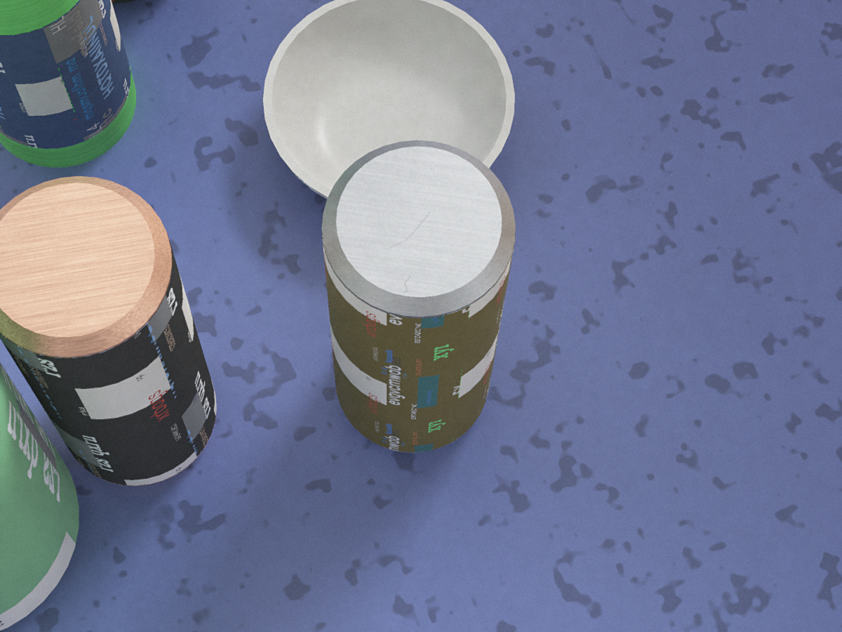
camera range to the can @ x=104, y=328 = 43 cm
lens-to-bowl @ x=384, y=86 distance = 61 cm
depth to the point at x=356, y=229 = 44 cm
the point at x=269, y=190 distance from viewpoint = 60 cm
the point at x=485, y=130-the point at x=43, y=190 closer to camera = the point at x=43, y=190
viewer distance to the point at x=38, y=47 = 52 cm
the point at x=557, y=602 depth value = 54 cm
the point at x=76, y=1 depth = 52 cm
